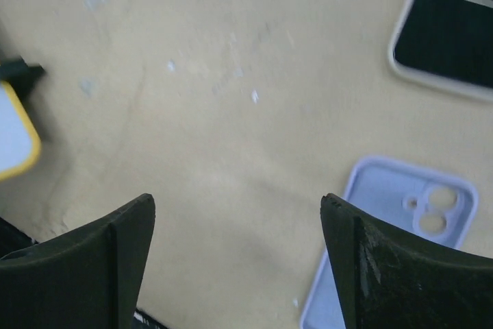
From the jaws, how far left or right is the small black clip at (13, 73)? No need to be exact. Left by 19 cm.
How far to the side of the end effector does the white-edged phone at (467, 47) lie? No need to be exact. Right by 13 cm.
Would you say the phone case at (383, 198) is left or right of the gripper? Right.
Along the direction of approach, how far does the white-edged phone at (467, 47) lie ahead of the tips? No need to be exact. About 7 cm.
